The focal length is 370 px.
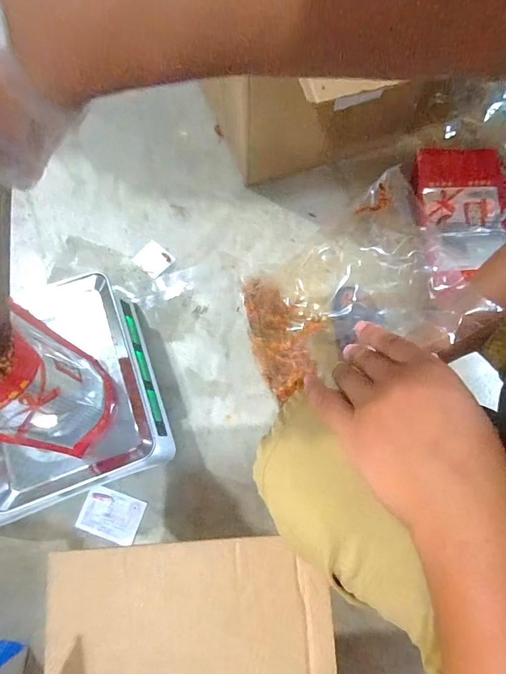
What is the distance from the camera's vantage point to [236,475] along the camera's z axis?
631mm

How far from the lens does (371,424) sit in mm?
220

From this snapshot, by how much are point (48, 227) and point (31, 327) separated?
1.505ft

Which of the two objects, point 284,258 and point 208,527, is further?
point 284,258

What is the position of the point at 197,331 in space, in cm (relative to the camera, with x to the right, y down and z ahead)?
(-10.7, -1.1, 72.0)

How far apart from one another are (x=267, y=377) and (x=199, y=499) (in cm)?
23.2

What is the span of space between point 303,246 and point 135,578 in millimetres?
636

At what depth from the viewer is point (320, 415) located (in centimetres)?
24.5

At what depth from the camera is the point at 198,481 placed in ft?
2.06

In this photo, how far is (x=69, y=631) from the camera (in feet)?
1.21

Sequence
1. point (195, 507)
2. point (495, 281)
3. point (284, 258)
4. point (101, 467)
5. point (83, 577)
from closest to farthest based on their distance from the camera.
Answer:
point (83, 577) → point (495, 281) → point (101, 467) → point (195, 507) → point (284, 258)

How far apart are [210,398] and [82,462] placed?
0.23 metres

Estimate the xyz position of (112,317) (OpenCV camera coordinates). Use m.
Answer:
(-0.233, -0.032, 0.622)

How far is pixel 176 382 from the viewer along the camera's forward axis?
2.259 ft

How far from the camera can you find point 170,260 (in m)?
0.77

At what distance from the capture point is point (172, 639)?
375 millimetres

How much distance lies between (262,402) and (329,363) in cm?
14.1

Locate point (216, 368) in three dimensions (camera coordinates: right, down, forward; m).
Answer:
(-0.069, 0.059, 0.699)

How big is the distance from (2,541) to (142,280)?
1.642ft

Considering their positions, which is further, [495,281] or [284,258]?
[284,258]

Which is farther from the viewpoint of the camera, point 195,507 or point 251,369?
point 251,369

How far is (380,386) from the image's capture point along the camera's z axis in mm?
226

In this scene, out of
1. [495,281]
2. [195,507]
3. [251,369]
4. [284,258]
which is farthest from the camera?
[284,258]
